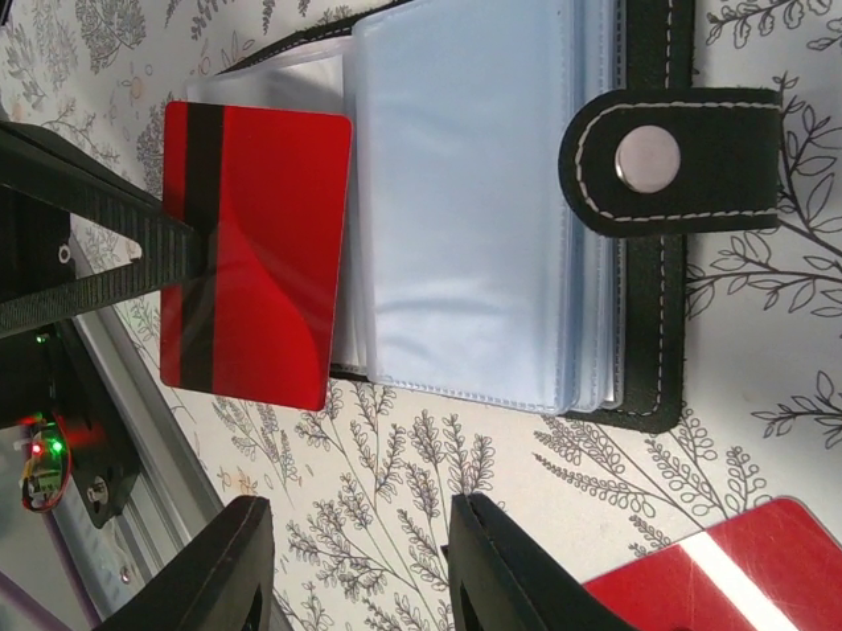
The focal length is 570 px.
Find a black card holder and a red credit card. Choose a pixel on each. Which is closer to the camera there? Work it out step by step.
Black card holder: pixel (722, 125), depth ≈ 8.4 cm
Red credit card: pixel (254, 159), depth ≈ 15.7 cm
Comparison: 8.4 < 15.7
Closer to the camera: black card holder
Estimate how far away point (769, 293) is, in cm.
10.4
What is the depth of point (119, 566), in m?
0.319
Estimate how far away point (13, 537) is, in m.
0.477
